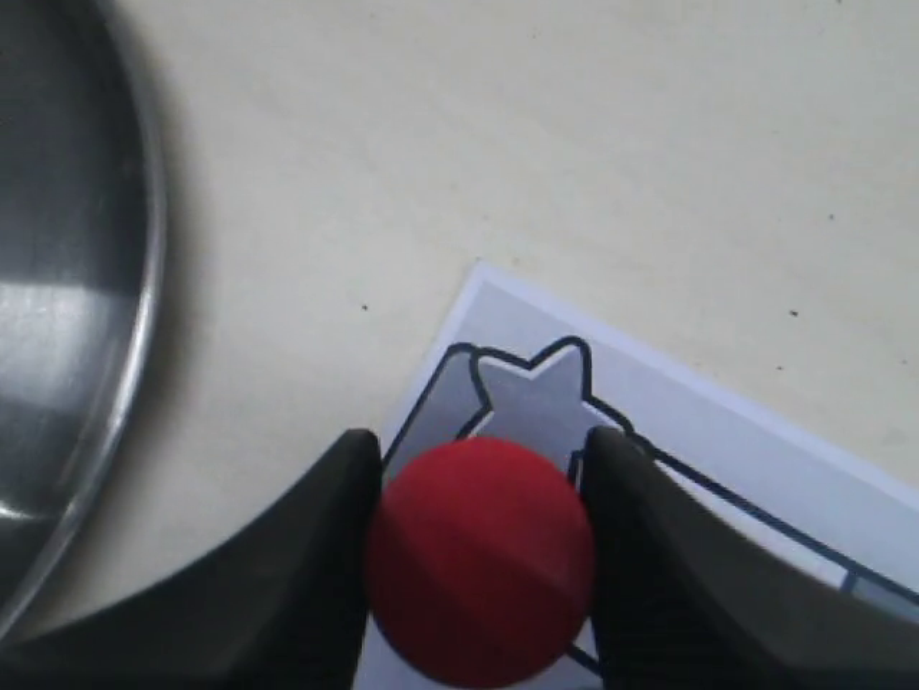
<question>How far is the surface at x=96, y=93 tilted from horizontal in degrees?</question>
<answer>24</answer>
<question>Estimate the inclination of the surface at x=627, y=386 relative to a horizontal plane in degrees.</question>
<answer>1</answer>
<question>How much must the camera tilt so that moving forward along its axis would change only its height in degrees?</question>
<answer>11</answer>
